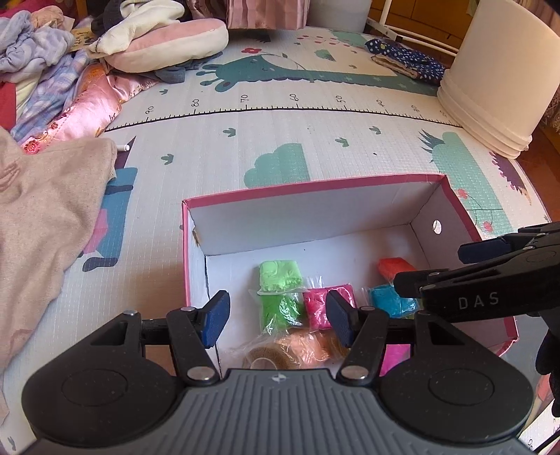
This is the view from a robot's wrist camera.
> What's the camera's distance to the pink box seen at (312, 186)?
230 mm
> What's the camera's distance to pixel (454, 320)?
104 mm
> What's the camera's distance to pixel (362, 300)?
283 mm
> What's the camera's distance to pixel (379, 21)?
844 mm
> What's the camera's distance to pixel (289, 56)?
621 mm
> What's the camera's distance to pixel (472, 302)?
95 mm
